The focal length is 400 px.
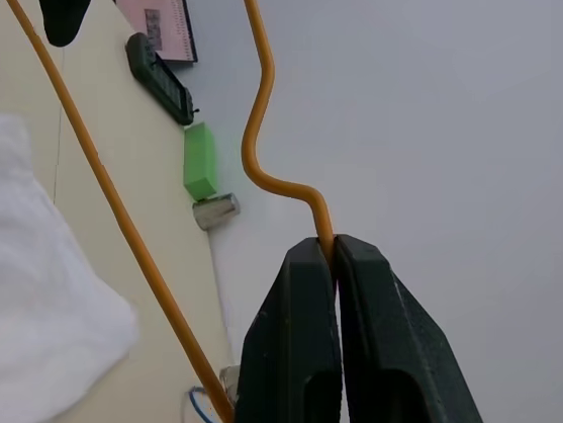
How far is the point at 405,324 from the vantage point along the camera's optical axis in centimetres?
6.5

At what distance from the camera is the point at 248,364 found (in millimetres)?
62

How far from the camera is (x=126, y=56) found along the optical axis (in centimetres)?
72.9

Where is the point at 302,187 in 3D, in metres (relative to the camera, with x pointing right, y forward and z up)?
(0.006, 0.113, 0.007)

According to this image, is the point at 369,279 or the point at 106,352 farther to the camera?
the point at 106,352

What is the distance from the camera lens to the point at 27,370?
282mm

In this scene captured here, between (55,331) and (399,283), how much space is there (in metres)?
0.33

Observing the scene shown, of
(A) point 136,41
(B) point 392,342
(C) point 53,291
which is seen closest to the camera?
(B) point 392,342

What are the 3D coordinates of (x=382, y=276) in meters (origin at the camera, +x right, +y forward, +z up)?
(0.019, 0.074, -0.012)

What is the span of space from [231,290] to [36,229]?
0.43 meters

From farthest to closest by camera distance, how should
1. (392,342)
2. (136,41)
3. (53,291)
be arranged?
(136,41)
(53,291)
(392,342)

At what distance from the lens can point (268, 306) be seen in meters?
0.07

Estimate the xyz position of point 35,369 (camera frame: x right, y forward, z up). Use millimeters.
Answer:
(-180, 289, -116)

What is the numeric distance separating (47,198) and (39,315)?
11.7 cm

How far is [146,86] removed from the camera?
2.468ft

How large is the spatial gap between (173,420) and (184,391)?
44 millimetres

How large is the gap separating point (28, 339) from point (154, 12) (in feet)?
3.18

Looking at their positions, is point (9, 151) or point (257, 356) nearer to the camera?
point (257, 356)

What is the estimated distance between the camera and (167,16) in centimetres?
103.0

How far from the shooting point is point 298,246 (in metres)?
0.09

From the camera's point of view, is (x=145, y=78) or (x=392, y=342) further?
(x=145, y=78)

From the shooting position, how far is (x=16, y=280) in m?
0.31

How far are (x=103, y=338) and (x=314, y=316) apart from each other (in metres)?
0.37
